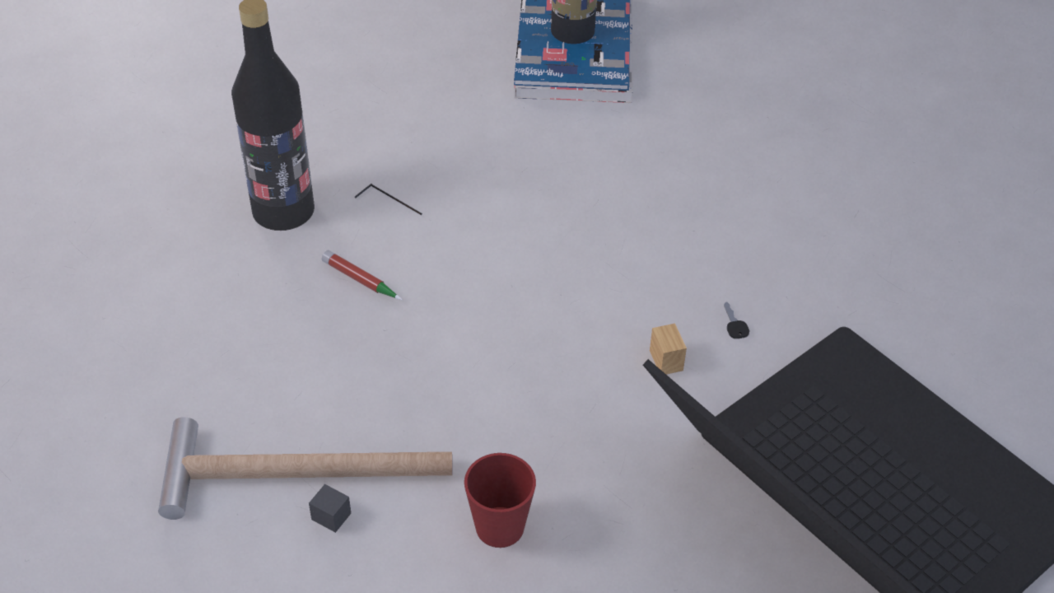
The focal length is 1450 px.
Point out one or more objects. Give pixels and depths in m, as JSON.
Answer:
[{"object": "block", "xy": [668, 348], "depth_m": 1.583}, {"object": "key", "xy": [735, 324], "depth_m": 1.655}]

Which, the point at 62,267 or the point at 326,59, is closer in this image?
the point at 62,267

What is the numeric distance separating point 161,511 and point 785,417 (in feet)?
2.150

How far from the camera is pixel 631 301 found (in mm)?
1682

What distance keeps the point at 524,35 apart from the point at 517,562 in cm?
81.2

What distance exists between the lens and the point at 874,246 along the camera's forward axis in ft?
5.734

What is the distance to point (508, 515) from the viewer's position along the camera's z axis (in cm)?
139.8

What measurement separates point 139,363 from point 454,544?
1.390 ft

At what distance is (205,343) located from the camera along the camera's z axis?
1.628 metres

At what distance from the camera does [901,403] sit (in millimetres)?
1571

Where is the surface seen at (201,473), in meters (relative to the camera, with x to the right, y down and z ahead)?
(-0.333, 0.181, 1.487)

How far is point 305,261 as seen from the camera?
171.7cm

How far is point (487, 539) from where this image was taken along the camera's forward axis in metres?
1.445

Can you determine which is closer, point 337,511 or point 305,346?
point 337,511

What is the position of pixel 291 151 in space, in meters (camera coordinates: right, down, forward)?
(-0.270, -0.167, 1.669)

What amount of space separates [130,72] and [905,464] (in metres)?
1.125

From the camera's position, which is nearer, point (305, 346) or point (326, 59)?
point (305, 346)

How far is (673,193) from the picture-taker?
1.804m
